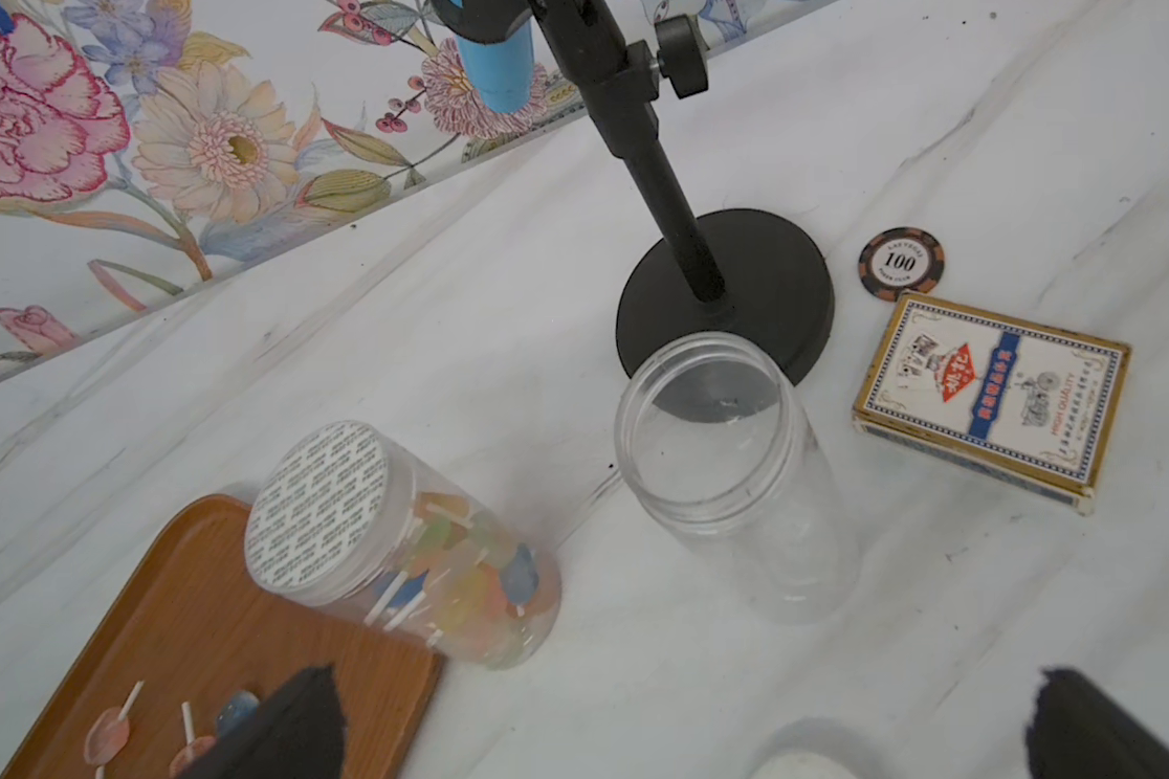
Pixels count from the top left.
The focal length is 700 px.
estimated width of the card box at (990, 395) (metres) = 0.060
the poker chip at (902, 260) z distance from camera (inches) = 13.2
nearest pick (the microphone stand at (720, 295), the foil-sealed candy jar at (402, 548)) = foil-sealed candy jar
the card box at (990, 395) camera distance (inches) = 10.7
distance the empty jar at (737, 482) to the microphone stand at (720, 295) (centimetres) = 16.3
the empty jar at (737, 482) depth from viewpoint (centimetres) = 18.3
